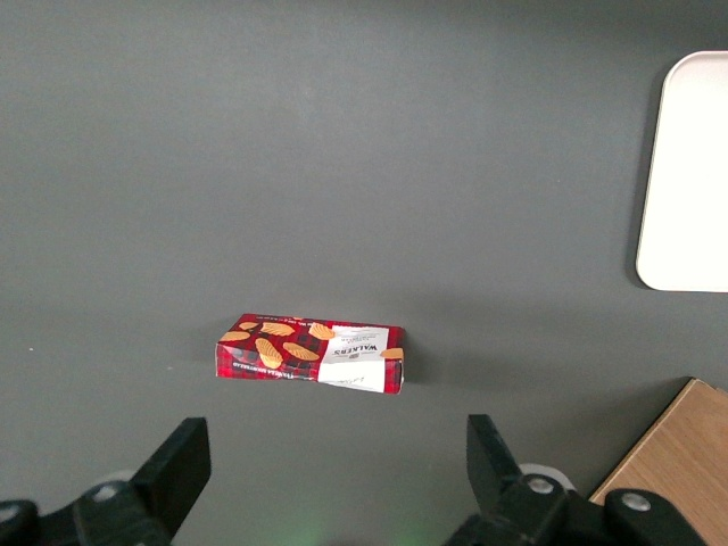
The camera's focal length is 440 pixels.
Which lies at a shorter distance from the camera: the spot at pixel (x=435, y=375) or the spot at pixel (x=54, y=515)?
spot at pixel (x=54, y=515)
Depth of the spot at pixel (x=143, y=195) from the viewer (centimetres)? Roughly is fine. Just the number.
56
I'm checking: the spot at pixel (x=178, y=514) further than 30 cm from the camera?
No.
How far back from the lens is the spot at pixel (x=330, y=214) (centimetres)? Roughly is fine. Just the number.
55
